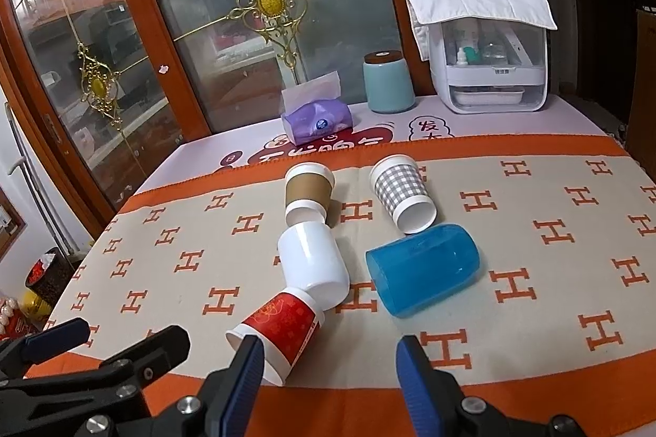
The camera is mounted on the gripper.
Does the blue plastic cup located at [418, 269] measure less than 2.8cm in width?
A) No
B) Yes
-> A
vertically in the picture, does the brown-sleeved cup located at [309, 181] go down or up to reach the white cup located at [309, 255]?
A) down
B) up
-> A
Measured from the camera, is the white cup located at [309, 255] closer or farther than the teal canister?
A) farther
B) closer
-> B
Does the white cup located at [309, 255] measure over 3cm across?
A) Yes
B) No
-> A
Going by the image alone, is the blue plastic cup located at [418, 269] on the right or the left of the white cup located at [309, 255]?
A) right
B) left
-> A
If someone slid the teal canister over to the brown-sleeved cup located at [309, 181], would it travel up or down in the frame?
A) up
B) down
-> B
In the wrist camera image, does the blue plastic cup located at [418, 269] need to be moved right or left to be at the brown-sleeved cup located at [309, 181]?
A) right
B) left
-> B
For the blue plastic cup located at [418, 269] to end up at the red paper cup located at [291, 317], does it shift right or left?
A) right
B) left
-> B
